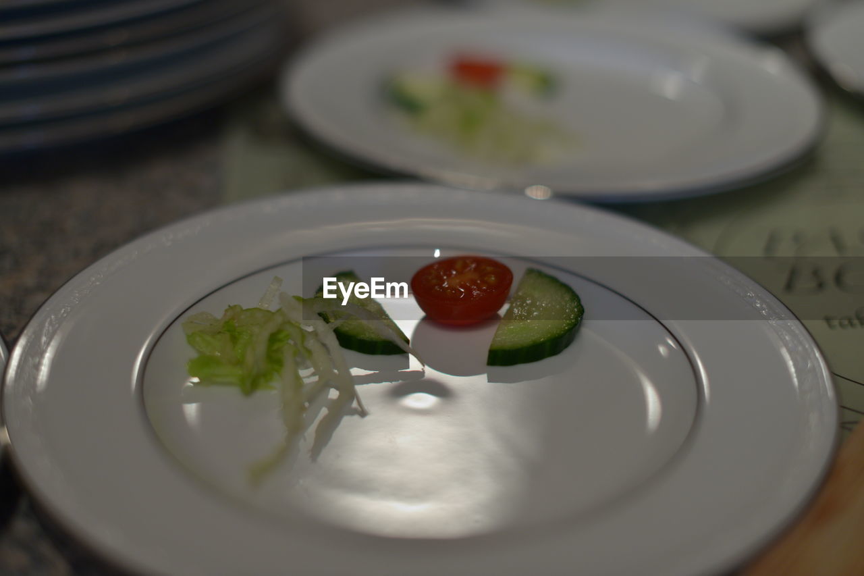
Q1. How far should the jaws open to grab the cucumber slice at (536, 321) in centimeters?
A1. 2.0 cm

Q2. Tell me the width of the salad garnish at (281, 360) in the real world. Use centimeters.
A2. 5.1 cm

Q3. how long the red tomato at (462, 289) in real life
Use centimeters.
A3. 2.9 cm

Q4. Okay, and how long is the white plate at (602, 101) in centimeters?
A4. 23.6 cm

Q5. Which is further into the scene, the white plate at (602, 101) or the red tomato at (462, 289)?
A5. The white plate

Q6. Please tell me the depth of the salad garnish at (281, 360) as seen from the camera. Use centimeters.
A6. 30.0 cm

